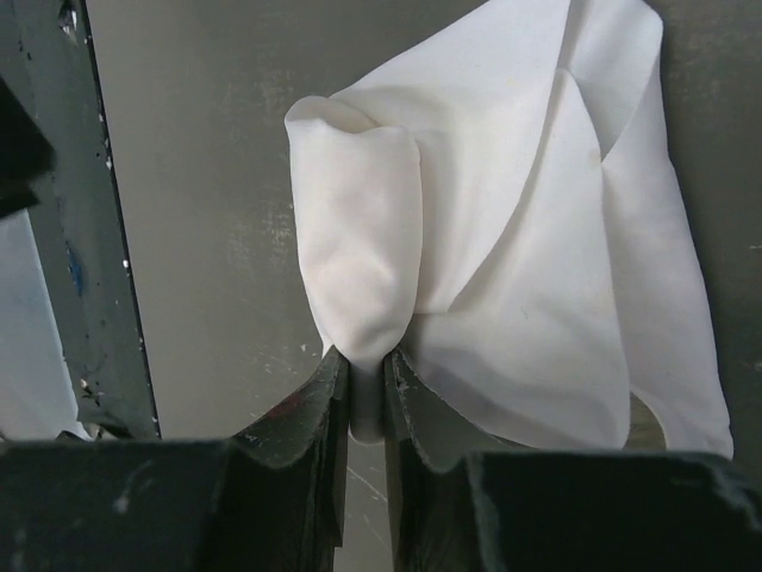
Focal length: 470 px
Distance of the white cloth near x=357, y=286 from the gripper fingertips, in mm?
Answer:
33 millimeters
